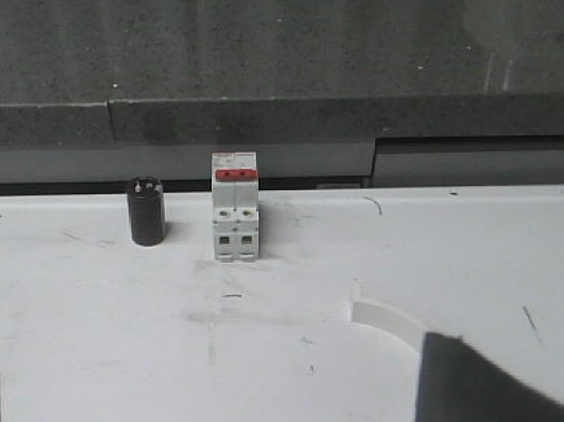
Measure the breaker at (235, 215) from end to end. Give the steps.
True size ~ 8.4 cm
Opposite edges: (234, 152), (236, 258)
Size in the image = sqrt((236 - 234)**2 + (258 - 152)**2) = 106 px
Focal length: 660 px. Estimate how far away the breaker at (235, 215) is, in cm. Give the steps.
Distance = focal length * true size / size in the image = 660 * 8.4 / 106 = 52.3 cm
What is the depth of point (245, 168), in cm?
50.4
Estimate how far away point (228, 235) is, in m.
0.508
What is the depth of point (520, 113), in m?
0.531
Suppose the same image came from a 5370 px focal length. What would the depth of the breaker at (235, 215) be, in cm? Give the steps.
Distance = focal length * true size / size in the image = 5370 * 8.4 / 106 = 425.5 cm
